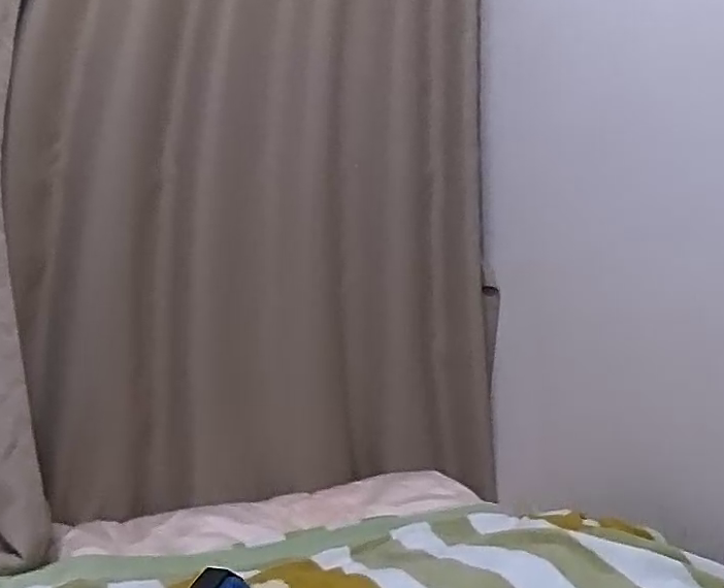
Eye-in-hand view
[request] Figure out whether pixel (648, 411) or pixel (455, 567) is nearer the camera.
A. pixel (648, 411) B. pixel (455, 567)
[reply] B. pixel (455, 567)
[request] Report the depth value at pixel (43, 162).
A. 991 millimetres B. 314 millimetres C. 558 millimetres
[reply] A. 991 millimetres
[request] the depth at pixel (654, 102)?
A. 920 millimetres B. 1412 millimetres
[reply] A. 920 millimetres
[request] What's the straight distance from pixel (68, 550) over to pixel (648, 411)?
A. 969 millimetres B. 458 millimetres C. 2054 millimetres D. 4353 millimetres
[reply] A. 969 millimetres
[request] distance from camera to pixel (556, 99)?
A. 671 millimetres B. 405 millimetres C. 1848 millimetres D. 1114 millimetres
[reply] D. 1114 millimetres
